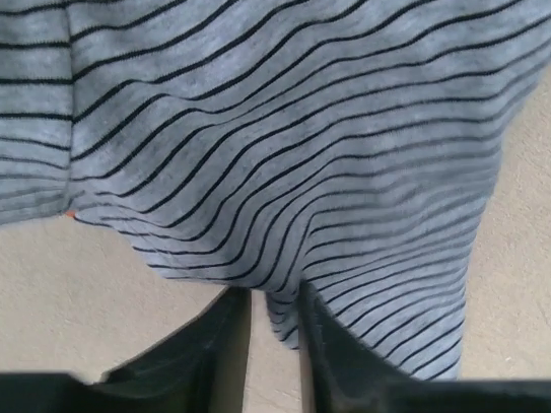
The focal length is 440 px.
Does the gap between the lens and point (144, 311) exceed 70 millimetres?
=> Yes.
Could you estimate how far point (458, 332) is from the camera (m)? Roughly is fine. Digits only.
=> 0.16
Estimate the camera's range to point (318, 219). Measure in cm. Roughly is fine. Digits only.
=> 13
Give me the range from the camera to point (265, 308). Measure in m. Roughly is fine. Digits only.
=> 0.17
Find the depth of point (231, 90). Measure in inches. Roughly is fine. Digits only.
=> 4
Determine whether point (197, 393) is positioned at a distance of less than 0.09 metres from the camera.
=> Yes.
